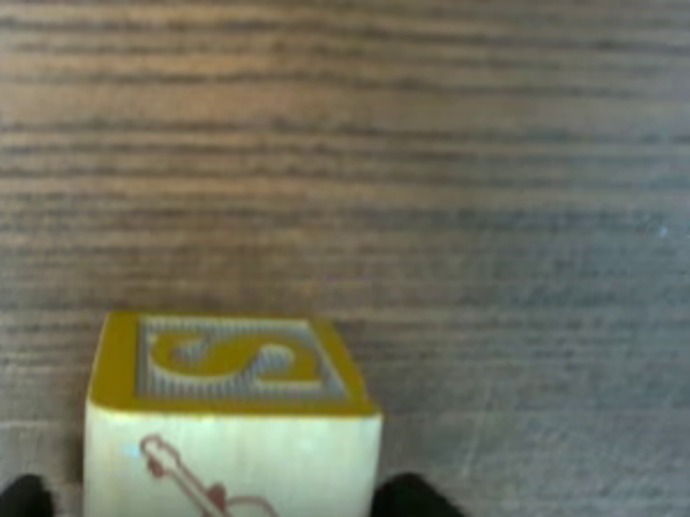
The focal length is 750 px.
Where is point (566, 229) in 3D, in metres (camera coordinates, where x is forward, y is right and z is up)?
(0.108, 0.030, 0.004)

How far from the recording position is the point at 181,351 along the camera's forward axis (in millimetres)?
89

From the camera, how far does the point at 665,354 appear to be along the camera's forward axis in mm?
118

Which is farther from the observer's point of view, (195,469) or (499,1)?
(499,1)

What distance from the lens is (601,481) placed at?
4.78 inches

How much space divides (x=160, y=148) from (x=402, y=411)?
0.051 metres

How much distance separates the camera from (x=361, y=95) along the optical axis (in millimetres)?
97

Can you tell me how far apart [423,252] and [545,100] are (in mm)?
25

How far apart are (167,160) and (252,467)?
4.0cm

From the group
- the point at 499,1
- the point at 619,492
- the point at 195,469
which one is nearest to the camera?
the point at 195,469

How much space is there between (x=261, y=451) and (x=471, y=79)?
0.054 m

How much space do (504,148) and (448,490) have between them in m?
0.051

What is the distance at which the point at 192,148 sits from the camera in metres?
0.094

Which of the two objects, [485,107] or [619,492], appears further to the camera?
[619,492]

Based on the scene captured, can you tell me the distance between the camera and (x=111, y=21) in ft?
0.287

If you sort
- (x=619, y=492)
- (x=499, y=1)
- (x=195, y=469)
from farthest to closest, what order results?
(x=619, y=492)
(x=499, y=1)
(x=195, y=469)

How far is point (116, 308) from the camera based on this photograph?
0.097 m

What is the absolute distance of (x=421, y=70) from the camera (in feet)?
0.321

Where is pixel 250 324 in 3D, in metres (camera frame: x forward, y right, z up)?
(0.098, -0.013, -0.009)

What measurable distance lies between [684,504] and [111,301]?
94 mm

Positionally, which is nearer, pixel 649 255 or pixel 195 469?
pixel 195 469

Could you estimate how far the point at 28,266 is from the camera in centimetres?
9.3

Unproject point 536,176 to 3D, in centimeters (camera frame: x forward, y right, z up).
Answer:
(10.5, 2.5, 1.1)
